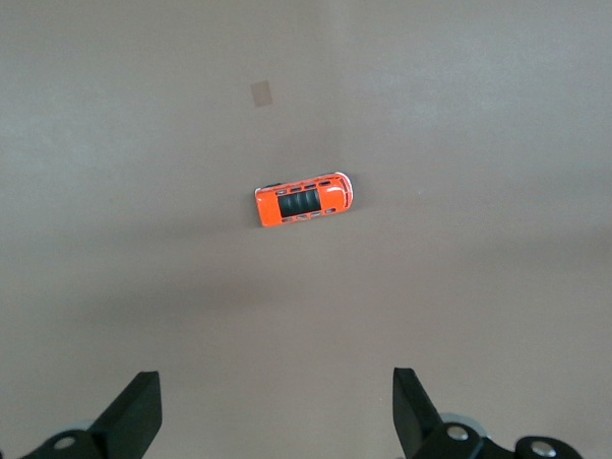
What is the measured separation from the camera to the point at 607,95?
1.635 ft

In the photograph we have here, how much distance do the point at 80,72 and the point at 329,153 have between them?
13.27 inches

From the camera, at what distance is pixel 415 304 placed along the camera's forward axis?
22.10 inches

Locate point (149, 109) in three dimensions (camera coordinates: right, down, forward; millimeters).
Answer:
(-203, -157, 509)

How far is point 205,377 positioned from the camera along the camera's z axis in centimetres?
59.0

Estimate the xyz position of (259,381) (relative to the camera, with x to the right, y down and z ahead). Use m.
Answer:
(-0.069, 0.228, 0.590)

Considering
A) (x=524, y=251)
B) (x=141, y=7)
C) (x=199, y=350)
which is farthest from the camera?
(x=199, y=350)

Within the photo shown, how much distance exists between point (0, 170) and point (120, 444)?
561 mm

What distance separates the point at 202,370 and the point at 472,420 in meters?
0.41

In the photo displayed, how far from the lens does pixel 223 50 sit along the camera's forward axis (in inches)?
19.41

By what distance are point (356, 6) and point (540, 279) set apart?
44.2cm

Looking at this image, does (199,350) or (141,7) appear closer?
(141,7)

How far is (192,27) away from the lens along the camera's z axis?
1.600 feet

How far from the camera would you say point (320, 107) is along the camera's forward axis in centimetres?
50.7

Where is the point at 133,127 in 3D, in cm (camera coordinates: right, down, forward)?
(-22.6, -13.4, 51.4)

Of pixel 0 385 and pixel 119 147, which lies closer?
pixel 119 147

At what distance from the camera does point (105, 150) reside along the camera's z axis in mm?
521

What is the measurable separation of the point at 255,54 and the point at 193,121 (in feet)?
0.38

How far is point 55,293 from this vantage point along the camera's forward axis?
0.56 metres

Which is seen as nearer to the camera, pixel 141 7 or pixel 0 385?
pixel 141 7

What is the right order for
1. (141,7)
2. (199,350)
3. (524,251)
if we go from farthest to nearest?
(199,350)
(524,251)
(141,7)

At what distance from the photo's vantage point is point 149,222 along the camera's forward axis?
1.775 feet

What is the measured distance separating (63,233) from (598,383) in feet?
2.64
